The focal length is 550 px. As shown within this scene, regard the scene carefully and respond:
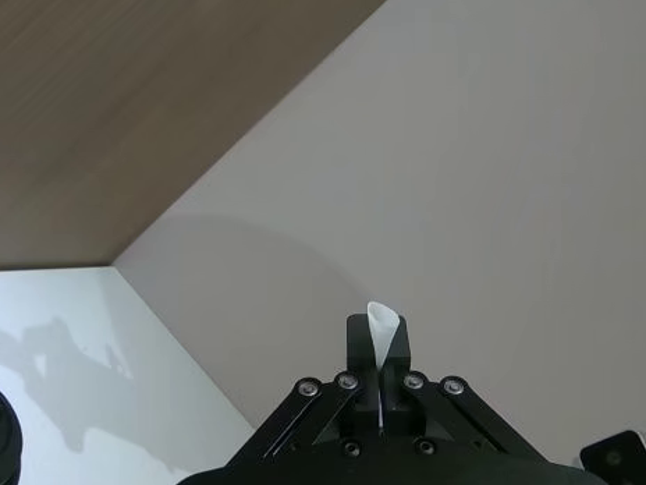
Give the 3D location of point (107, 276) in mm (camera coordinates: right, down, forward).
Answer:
(-292, 46, 766)

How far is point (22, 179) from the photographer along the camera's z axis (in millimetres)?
490

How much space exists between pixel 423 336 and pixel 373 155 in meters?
0.253

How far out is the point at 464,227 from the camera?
721 mm

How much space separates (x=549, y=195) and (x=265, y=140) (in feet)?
1.278

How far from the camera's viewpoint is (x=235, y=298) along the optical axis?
0.774 meters

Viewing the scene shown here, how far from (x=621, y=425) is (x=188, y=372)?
1.851 feet

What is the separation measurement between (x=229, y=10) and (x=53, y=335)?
14.43 inches

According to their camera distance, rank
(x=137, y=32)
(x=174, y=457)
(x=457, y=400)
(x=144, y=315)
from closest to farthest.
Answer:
(x=457, y=400)
(x=137, y=32)
(x=174, y=457)
(x=144, y=315)

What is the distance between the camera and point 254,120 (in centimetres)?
75.1

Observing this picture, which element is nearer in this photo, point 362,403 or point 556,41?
point 362,403

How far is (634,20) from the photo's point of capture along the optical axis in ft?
2.181

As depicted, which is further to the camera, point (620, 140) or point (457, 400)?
point (620, 140)

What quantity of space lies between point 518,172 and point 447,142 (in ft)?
0.331

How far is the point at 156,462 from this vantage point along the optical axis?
547 mm

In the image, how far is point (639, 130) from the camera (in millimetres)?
669

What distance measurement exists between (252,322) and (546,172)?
0.444m

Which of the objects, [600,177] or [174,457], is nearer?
[174,457]

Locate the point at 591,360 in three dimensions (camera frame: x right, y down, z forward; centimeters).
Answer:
(34.5, 15.1, 69.2)

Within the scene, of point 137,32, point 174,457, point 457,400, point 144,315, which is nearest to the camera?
point 457,400

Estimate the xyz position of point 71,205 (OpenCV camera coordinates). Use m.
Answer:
(-0.262, -0.039, 0.586)

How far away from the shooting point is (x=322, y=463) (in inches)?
5.29

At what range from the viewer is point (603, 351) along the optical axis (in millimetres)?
688
